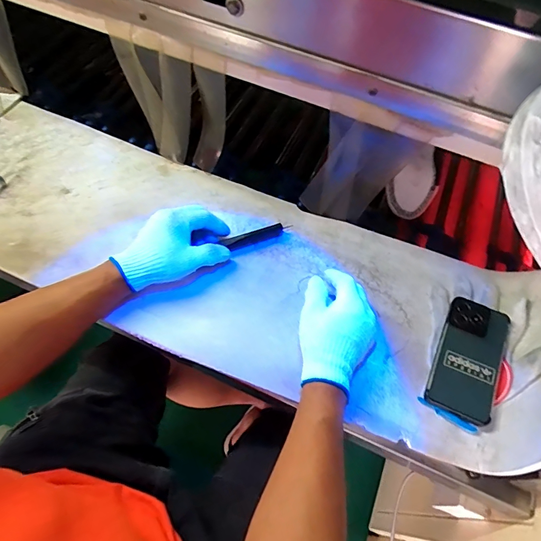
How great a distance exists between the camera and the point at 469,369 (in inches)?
20.12

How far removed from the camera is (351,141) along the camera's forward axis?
0.519 m

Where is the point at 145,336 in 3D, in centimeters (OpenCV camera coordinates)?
(-17.0, 9.0, 53.3)

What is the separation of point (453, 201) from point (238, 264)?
43.5cm

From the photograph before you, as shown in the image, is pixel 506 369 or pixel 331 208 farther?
pixel 331 208

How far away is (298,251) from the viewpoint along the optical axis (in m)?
0.619

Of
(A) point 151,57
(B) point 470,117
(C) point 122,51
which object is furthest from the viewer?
(C) point 122,51

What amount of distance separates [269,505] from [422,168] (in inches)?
23.35

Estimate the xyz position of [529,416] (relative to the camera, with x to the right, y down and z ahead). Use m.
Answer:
(0.310, 0.175, 0.470)

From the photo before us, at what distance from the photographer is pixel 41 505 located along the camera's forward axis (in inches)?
14.11

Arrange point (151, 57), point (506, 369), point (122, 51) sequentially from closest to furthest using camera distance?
1. point (506, 369)
2. point (151, 57)
3. point (122, 51)

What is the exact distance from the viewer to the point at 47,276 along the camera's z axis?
0.572 metres

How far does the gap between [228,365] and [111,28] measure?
0.496 metres

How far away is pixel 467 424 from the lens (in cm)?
48.4

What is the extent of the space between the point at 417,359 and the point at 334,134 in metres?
0.324

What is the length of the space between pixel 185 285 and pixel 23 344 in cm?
21.1

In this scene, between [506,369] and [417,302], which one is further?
[417,302]

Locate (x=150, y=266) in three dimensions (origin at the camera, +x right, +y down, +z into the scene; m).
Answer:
(-0.159, -0.005, 0.522)

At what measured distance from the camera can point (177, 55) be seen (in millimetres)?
530

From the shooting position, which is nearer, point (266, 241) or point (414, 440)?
point (414, 440)

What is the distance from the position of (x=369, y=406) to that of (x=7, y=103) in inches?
32.25

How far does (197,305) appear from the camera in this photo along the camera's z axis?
56.3 centimetres

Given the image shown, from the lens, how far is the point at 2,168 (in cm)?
64.8
